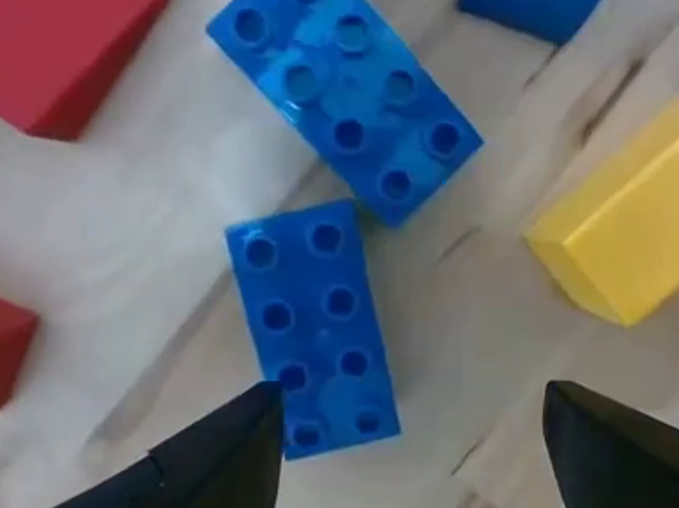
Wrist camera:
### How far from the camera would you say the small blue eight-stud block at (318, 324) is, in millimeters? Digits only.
146

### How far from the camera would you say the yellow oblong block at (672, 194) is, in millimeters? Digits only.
139

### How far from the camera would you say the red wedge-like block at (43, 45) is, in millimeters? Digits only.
128

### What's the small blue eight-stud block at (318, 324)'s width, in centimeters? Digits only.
3.2

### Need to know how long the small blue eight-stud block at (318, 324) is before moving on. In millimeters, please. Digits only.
64

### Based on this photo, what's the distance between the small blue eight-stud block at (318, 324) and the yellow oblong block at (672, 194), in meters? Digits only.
0.092

